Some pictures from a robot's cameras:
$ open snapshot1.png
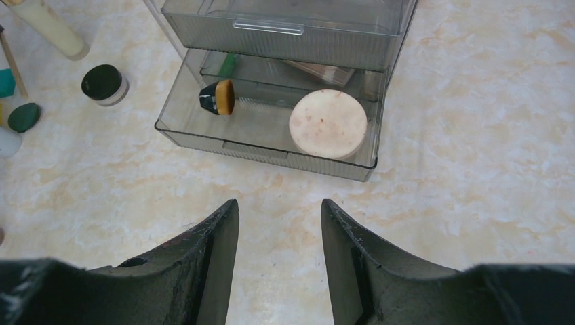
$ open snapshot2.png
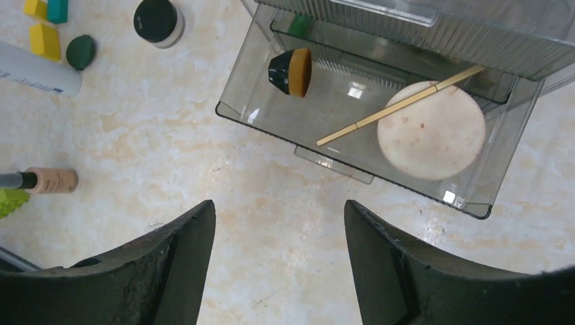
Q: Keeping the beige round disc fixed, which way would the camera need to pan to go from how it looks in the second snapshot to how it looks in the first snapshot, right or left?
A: right
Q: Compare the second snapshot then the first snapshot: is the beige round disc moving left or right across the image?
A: left
